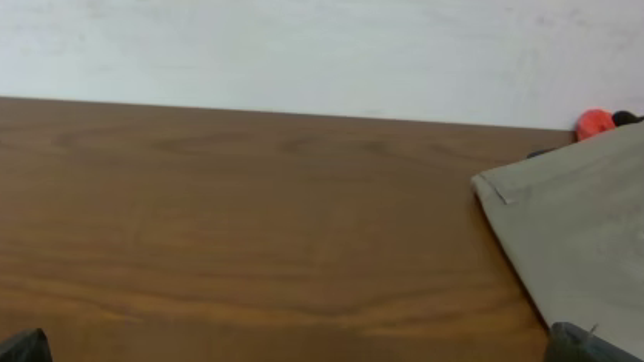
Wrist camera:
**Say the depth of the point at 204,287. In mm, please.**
approximately 340 mm

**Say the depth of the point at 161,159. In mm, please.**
approximately 488 mm

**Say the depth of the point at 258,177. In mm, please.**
approximately 474 mm

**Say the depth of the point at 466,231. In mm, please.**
approximately 425 mm

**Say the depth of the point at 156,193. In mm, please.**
approximately 435 mm

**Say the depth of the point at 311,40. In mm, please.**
approximately 557 mm

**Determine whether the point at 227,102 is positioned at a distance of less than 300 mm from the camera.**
nope

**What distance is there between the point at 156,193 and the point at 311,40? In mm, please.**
approximately 247 mm

